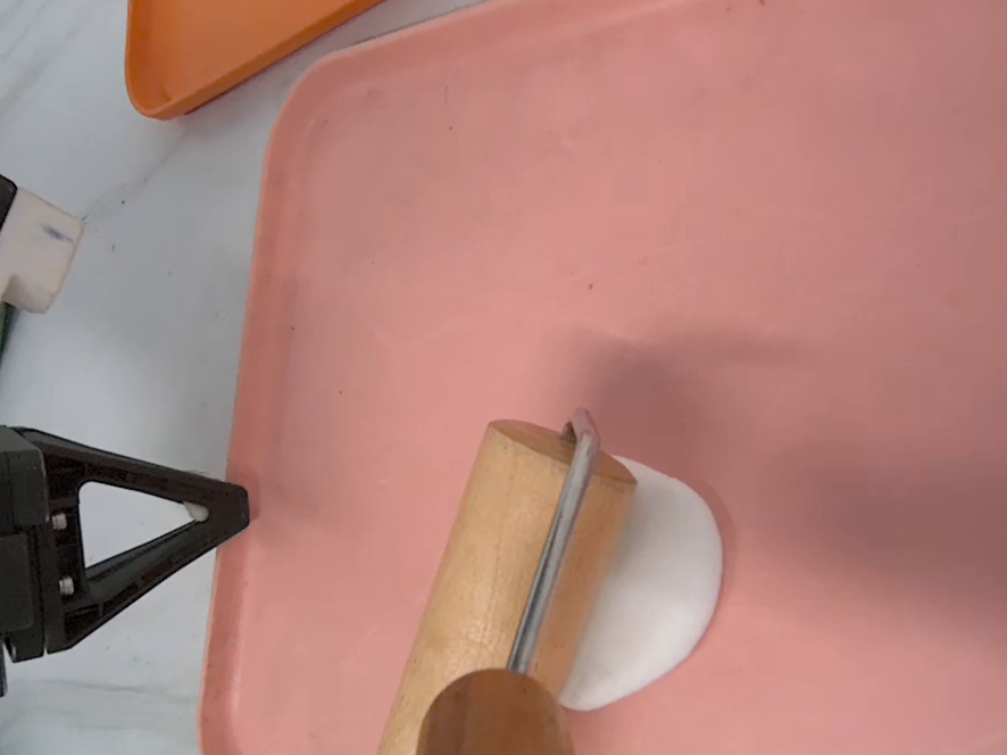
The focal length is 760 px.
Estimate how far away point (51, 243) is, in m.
0.240
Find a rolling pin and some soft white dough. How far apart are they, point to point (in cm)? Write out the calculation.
Rolling pin: pixel (498, 539), depth ≈ 17.1 cm
Soft white dough: pixel (665, 573), depth ≈ 19.1 cm
Difference across the image ≈ 4.2 cm
Depth difference = 19.1 − 17.1 = 2.0 cm
Distance = √(difference across the image² + depth difference²) = √(4.2² + 2.0²) = 4.7 cm
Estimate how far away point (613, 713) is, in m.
0.205
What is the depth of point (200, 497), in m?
0.271
